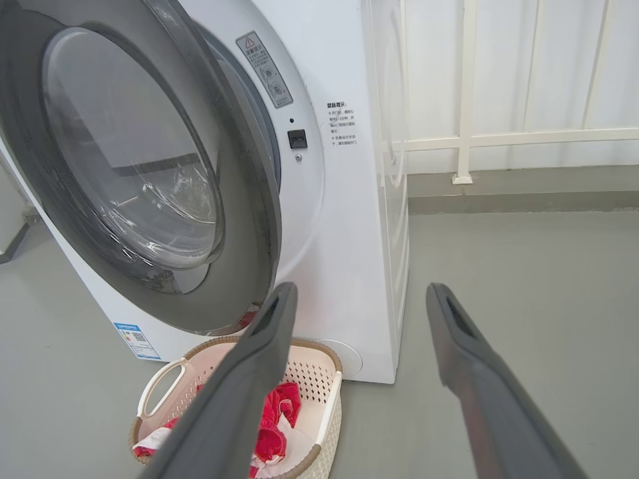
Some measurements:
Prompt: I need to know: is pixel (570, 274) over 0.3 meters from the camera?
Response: Yes.

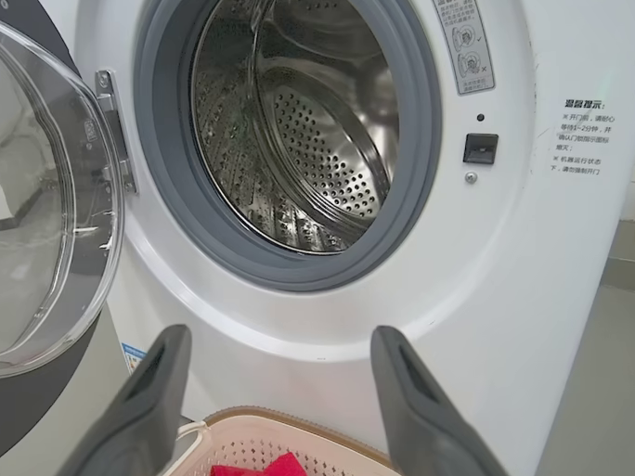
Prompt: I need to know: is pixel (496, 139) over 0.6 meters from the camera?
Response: No.

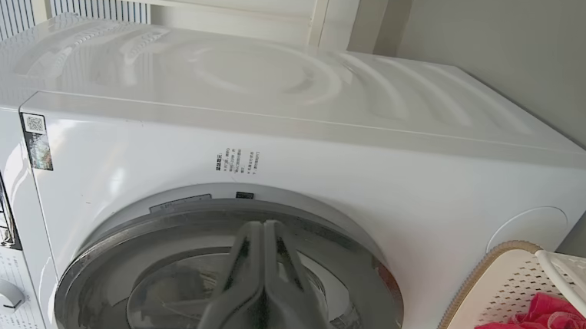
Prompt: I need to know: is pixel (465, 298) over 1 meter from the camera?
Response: No.

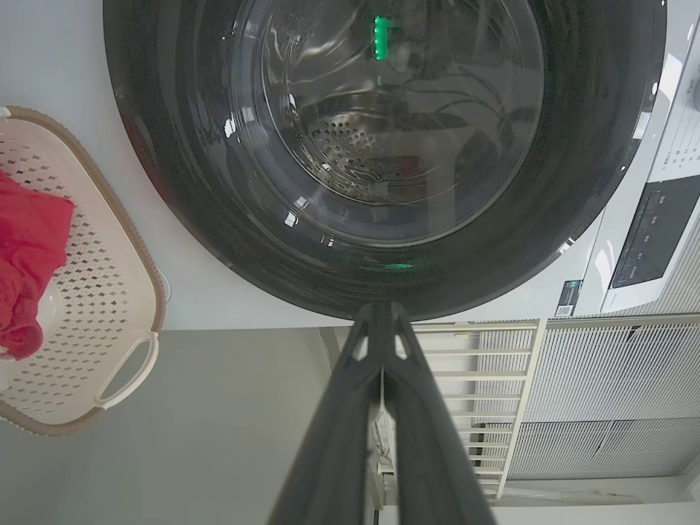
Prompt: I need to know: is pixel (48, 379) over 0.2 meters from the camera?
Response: Yes.

